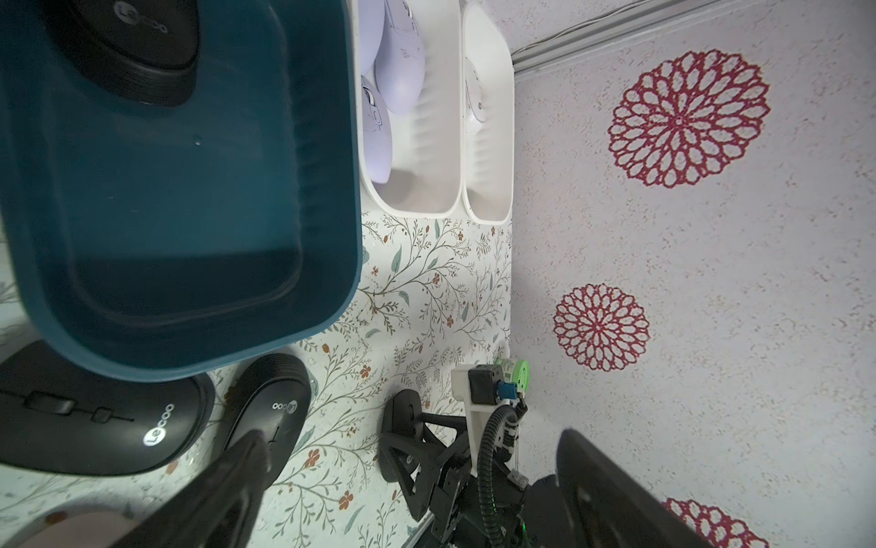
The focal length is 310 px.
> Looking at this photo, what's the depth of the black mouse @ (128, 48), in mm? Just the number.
152
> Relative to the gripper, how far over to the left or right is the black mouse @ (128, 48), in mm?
144 left
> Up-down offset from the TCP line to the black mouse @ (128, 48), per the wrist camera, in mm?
113 up
